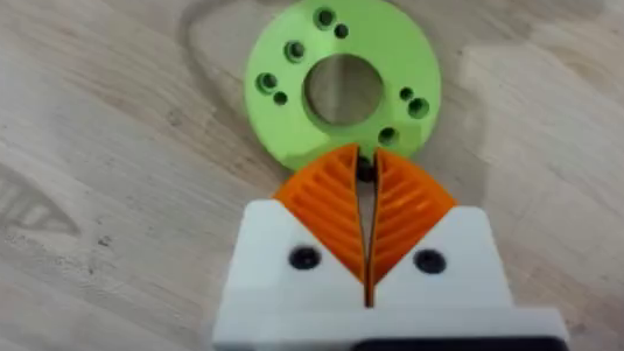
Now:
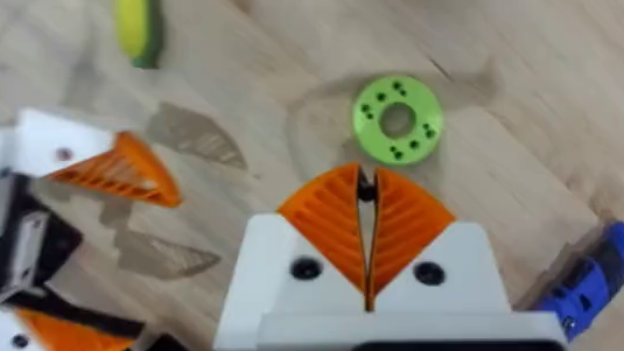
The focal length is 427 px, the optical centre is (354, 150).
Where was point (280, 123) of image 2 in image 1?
[117, 139]
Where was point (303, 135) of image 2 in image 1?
[170, 156]
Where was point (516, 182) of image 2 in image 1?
[601, 175]
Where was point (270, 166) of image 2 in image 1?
[122, 222]
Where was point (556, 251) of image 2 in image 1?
out of view
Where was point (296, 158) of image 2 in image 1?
[168, 199]
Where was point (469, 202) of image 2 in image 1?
[514, 225]
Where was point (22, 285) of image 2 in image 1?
out of view
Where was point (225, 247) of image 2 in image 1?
out of view
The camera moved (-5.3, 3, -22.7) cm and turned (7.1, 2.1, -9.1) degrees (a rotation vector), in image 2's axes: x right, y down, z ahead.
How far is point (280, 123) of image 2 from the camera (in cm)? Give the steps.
Match in image 1: (117, 139)
Lens distortion: small
With the camera's turn undone = (117, 139) rotated by (-7.1, -2.1, 9.1) degrees = (97, 153)
Shift in x = 97 - 280 = -183 px
Pixels from centre = 97 - 354 = -257 px
Depth = (focal length * move right - pixels from centre * move ahead) / shift = (427 * (-5.3) - (-257) * (-22.7)) / (-183) = (-2263.1 - 5833.9) / (-183) = -8097 / (-183) = 44.2 cm
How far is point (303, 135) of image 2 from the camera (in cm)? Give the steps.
Match in image 1: (170, 156)
Lens distortion: small
With the camera's turn undone = (170, 156) rotated by (-7.1, -2.1, 9.1) degrees = (147, 178)
Shift in x = 147 - 303 = -156 px
Pixels from centre = 147 - 354 = -207 px
Depth = (focal length * move right - pixels from centre * move ahead) / shift = (427 * (-5.3) - (-207) * (-22.7)) / (-156) = (-2263.1 - 4698.9) / (-156) = -6962 / (-156) = 44.6 cm
